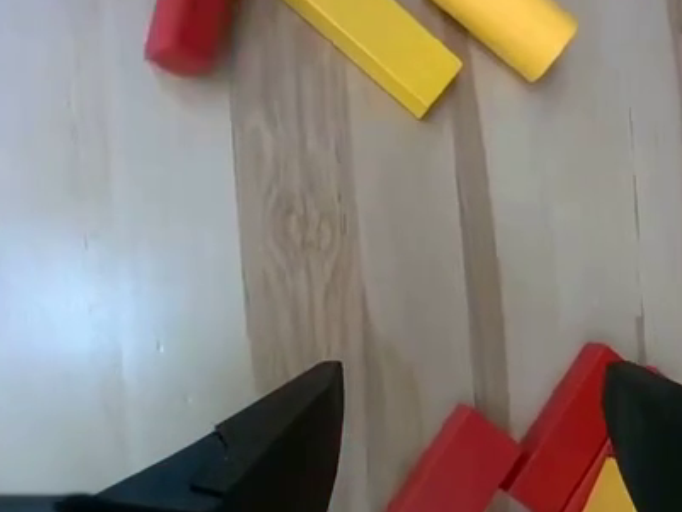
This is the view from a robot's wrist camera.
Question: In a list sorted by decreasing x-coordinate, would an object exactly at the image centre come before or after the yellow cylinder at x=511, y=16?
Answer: After.

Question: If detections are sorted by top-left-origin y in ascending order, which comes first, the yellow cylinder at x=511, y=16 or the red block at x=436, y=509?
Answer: The yellow cylinder.

